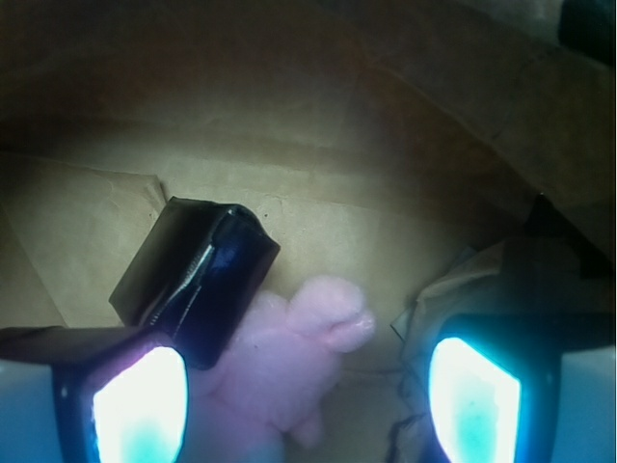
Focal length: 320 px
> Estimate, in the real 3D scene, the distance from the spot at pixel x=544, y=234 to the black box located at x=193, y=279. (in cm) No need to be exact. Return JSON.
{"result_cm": 13}
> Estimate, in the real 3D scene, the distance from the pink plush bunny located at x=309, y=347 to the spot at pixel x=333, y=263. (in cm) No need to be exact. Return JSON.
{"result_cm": 4}
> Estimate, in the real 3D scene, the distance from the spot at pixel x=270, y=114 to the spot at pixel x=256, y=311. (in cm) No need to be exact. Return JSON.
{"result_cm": 7}
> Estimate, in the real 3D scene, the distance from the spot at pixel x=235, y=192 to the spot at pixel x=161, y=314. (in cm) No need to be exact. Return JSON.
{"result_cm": 6}
